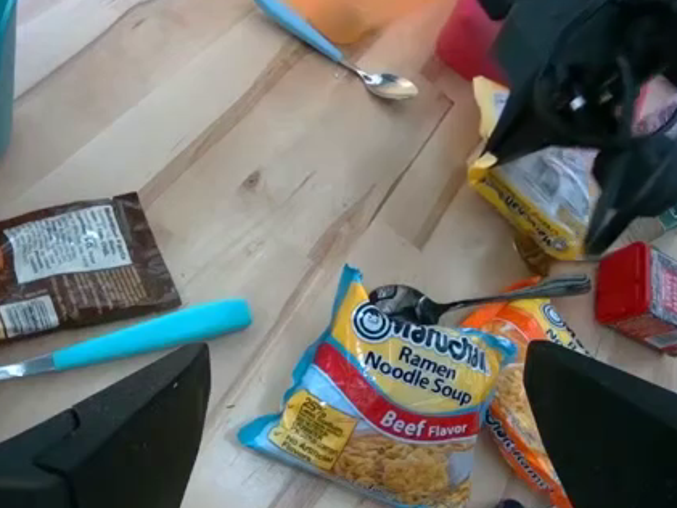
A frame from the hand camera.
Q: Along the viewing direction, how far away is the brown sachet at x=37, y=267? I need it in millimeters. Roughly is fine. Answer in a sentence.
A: I'd estimate 268 millimeters.
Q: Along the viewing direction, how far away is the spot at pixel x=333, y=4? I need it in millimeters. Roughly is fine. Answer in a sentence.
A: I'd estimate 455 millimeters.
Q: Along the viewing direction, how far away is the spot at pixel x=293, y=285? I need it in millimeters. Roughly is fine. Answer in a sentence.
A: I'd estimate 340 millimeters.
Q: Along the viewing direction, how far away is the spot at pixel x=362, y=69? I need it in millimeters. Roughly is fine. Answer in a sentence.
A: I'd estimate 443 millimeters.
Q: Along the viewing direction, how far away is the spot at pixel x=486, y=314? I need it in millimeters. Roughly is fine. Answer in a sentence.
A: I'd estimate 376 millimeters.
